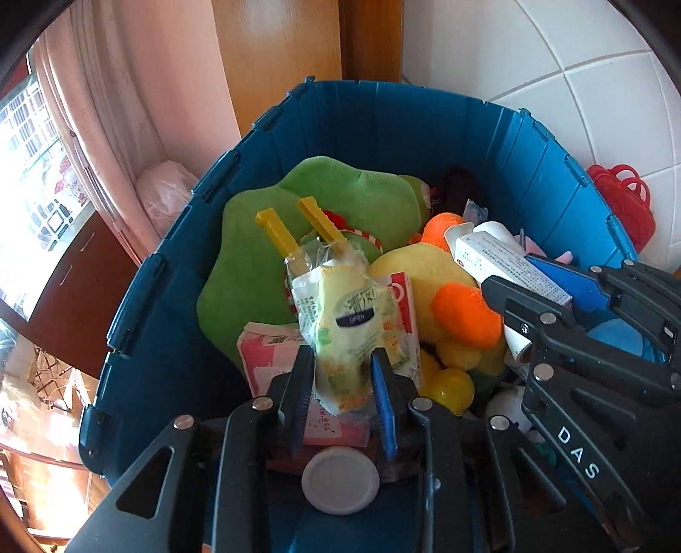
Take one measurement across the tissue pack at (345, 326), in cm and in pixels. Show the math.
Real size ≈ 4.9 cm
Edge pixels: (303, 337), (399, 314)
Size in the image = √((399 - 303)² + (337 - 314)²) = 99 px
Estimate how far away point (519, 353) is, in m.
0.118
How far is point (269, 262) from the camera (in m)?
0.169
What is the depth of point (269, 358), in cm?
13.9
